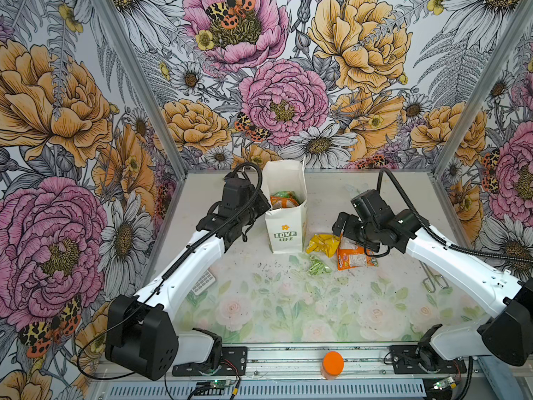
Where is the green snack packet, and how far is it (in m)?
(290, 194), 0.983 m
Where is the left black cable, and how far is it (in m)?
(260, 188), 0.625 m
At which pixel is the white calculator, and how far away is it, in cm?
(207, 278), 89.6 cm
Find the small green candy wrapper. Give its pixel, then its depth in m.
(317, 266), 0.895 m
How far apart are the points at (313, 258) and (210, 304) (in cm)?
36.6
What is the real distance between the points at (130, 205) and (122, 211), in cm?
4.6
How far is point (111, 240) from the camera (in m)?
0.812
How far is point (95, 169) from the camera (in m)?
0.746
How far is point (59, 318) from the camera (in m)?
0.634
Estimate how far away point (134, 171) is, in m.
0.921
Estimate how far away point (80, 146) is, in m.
0.695
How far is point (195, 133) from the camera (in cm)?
112.0
